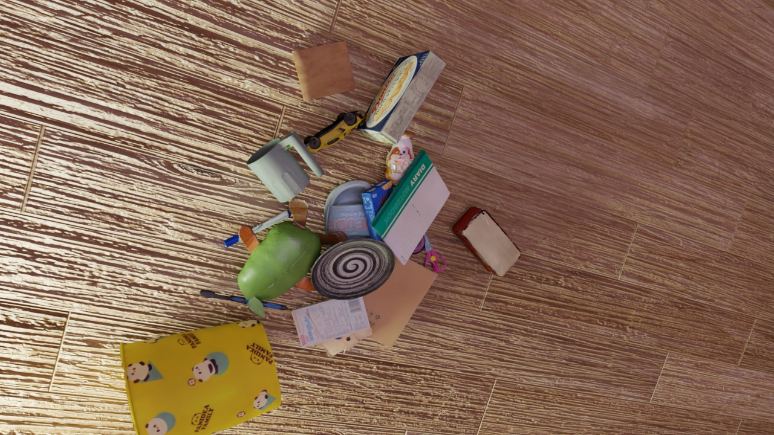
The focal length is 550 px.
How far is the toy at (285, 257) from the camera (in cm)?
112.9
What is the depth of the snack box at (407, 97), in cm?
110.3
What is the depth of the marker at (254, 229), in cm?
114.2
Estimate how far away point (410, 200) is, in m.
1.191
